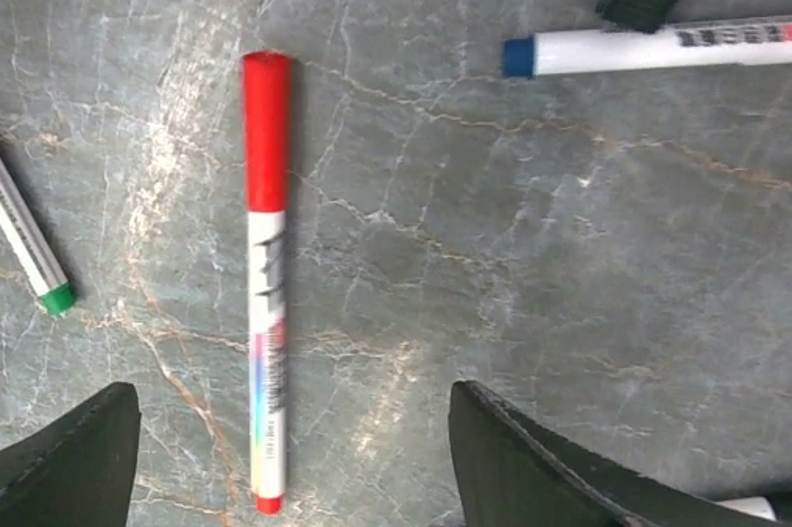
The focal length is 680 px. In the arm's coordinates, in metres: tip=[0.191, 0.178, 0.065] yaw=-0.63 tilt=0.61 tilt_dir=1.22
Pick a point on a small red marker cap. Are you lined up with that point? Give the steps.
Small red marker cap: pixel (265, 66)
Going straight down, the gripper lands at: (333, 319)
Offset right in the image ≈ -0.017 m
Offset up in the image ≈ 0.071 m
Image right, in the arm's axes = (cos(yaw), sin(yaw)) = (cos(-0.63), sin(-0.63)) = (0.808, -0.589)
Image up, in the arm's axes = (-sin(yaw), cos(yaw)) = (0.589, 0.808)
Move = offset right * image right + offset up * image up = -0.017 * (0.808, -0.589) + 0.071 * (0.589, 0.808) = (0.028, 0.067) m
Target = tip + move = (0.191, 0.178) + (0.028, 0.067) = (0.219, 0.245) m
Distance to move = sqrt(0.028^2 + 0.067^2) = 0.073 m
Lined up (within 0.02 m)? 0.073 >= 0.02, so no
